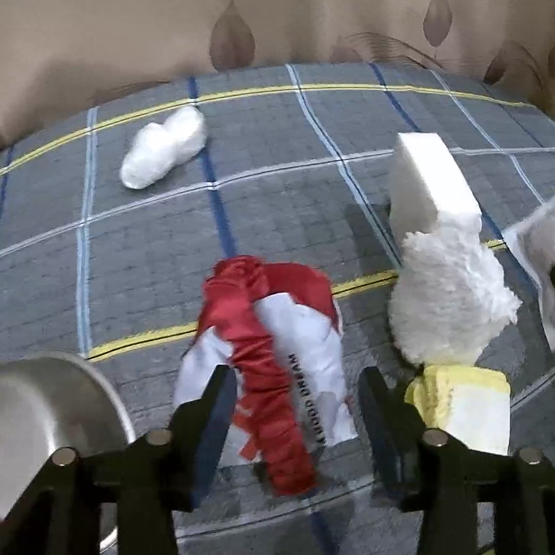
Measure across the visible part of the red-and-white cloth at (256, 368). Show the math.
Real span ≈ 7.9 cm
Endpoints: (189, 348), (347, 396)
Span in pixels = √((347 - 189)² + (396 - 348)²) = 165 px
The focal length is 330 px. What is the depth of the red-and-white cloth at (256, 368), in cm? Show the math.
Depth = focal length · real span / span in pixels = 330 · 7.9 / 165 = 15.8 cm
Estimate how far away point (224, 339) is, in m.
0.15
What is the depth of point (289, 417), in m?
0.14
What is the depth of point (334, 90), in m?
0.30
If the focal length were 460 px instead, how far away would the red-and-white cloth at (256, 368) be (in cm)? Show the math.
Depth = focal length · real span / span in pixels = 460 · 7.9 / 165 = 22.0 cm
